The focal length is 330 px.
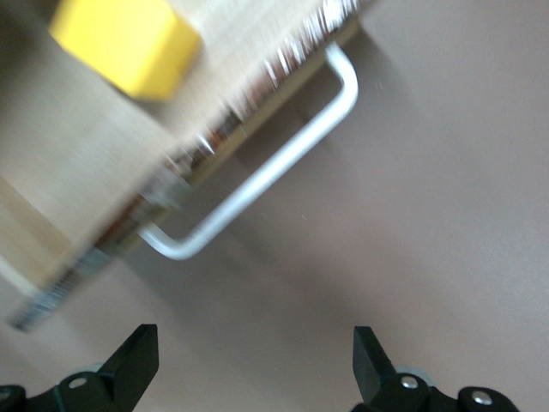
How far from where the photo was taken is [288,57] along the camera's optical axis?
15.3 cm

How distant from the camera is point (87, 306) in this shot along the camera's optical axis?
0.407m

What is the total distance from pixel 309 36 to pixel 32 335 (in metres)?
0.493

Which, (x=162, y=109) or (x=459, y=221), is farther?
(x=459, y=221)

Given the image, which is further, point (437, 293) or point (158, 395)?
point (158, 395)

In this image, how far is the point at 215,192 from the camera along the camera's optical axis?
359mm

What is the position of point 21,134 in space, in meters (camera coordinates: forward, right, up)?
(0.238, -0.185, 0.055)

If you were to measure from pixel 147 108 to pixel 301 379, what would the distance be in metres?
0.344

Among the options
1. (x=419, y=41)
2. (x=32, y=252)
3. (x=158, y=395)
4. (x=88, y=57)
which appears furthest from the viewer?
(x=158, y=395)

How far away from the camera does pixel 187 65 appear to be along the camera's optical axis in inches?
8.53

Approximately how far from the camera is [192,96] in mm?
222

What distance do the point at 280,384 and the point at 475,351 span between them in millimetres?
226

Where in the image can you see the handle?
(274, 175)

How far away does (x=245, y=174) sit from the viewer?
0.351m

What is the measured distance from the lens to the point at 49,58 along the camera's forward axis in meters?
0.224

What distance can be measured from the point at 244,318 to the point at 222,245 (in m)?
0.091

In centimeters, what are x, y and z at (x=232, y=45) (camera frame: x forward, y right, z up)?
(21.2, -2.8, 10.6)

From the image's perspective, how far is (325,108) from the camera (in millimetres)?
327

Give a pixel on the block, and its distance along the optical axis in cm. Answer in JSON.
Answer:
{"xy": [129, 43], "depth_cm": 17.1}
